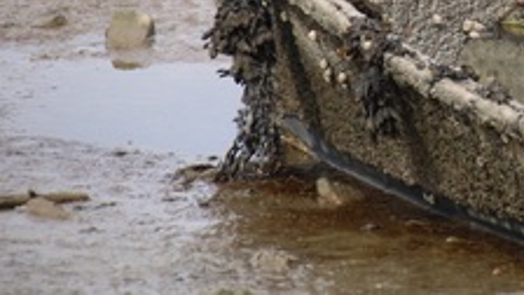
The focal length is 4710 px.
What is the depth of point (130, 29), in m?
18.437
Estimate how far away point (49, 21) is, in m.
19.125
